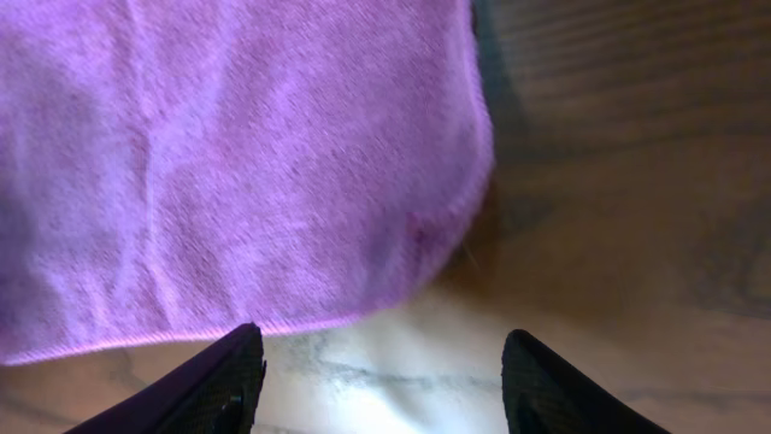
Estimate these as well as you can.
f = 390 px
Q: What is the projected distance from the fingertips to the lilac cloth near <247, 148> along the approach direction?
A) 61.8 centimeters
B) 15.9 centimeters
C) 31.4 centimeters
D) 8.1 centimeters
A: D)
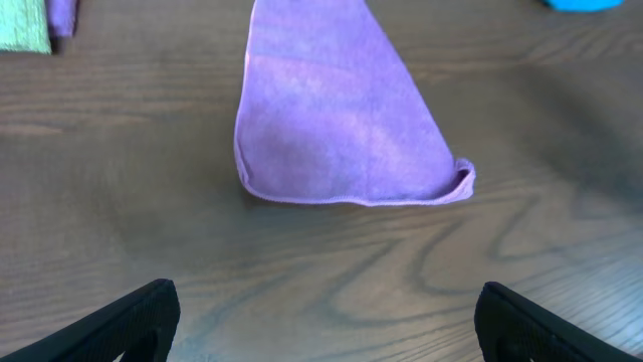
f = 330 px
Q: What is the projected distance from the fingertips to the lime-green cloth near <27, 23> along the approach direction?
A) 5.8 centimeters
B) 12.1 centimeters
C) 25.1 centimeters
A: C)
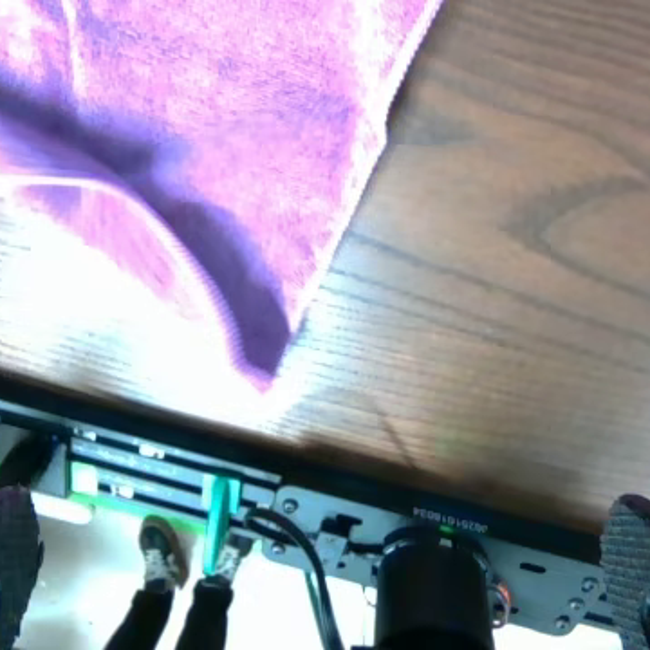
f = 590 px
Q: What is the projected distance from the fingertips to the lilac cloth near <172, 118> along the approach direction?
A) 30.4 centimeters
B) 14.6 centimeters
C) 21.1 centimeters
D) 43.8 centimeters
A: C)
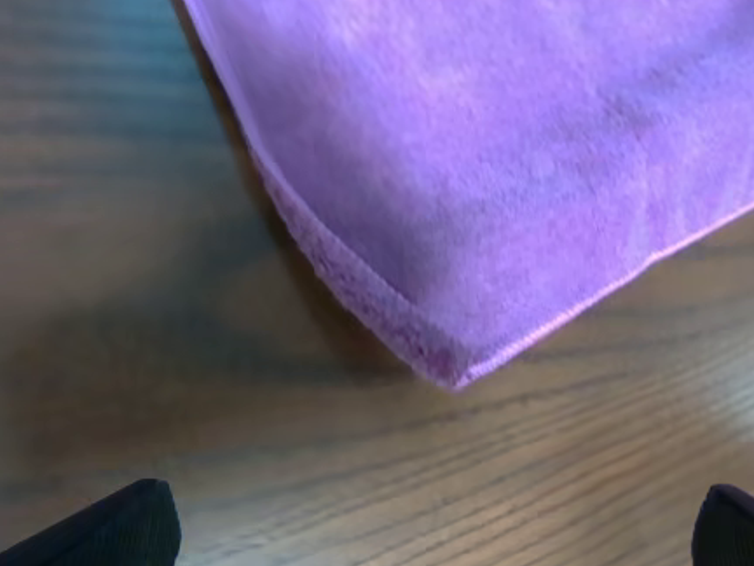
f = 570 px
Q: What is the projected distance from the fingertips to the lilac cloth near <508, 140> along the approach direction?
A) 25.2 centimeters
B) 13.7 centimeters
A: B)
